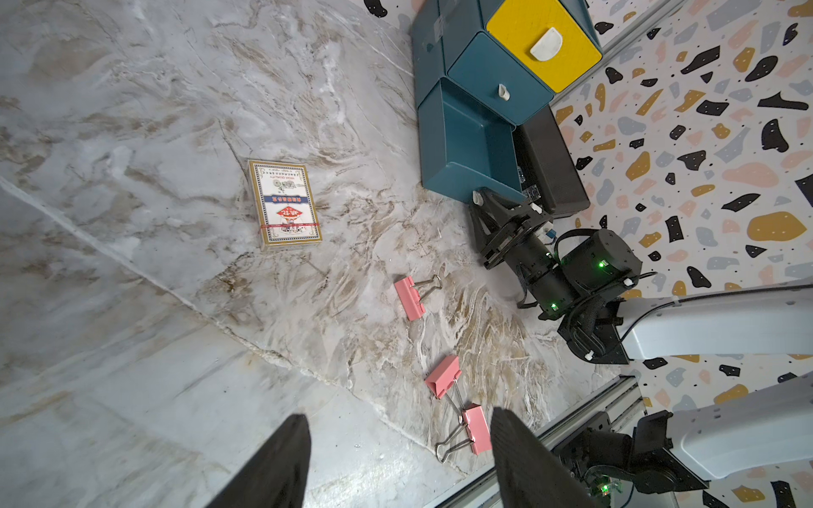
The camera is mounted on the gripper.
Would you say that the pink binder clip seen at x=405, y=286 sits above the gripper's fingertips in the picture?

yes

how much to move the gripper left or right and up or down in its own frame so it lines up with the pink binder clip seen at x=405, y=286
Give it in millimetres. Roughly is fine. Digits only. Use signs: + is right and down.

(4, 97)

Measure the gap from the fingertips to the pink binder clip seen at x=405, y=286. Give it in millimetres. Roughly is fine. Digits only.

263

